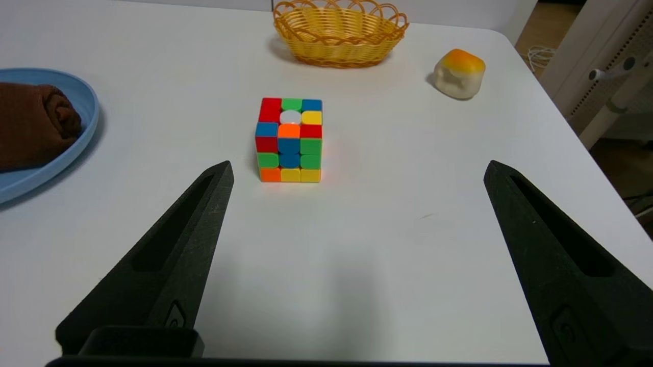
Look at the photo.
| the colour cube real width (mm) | 55 |
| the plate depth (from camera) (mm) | 261 |
